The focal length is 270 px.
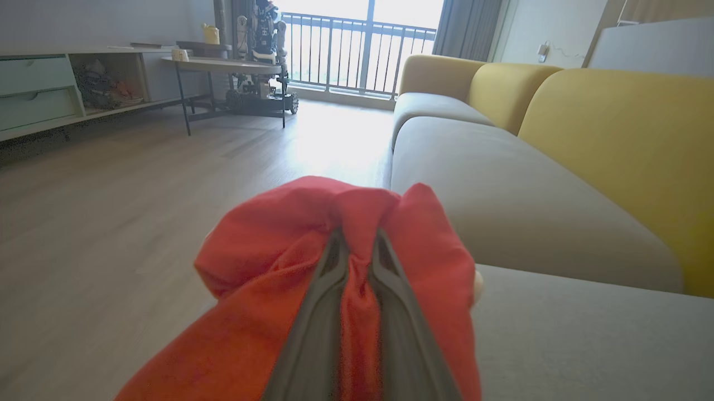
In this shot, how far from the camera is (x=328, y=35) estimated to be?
11.160 feet

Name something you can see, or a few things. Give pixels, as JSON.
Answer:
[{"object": "bunched red garment", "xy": [263, 262]}]

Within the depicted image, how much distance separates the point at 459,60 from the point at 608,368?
2671 mm

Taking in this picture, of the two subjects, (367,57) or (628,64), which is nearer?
(628,64)

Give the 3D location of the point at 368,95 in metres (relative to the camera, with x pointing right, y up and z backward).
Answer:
(0.158, 1.557, -3.606)

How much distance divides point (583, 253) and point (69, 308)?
1.16 metres

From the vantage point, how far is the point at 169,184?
123.2cm

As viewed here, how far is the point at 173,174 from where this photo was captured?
132.4 cm

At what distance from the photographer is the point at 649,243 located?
52.4 centimetres

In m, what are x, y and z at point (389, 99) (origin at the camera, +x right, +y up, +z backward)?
(0.417, 1.445, -3.480)

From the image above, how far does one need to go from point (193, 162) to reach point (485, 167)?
1444 millimetres

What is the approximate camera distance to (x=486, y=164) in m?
0.78

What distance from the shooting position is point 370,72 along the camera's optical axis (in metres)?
3.53

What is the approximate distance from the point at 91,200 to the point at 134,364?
866 mm

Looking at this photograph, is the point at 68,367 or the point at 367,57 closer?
the point at 68,367

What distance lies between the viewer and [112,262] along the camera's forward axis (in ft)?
2.59

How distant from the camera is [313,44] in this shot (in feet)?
11.39
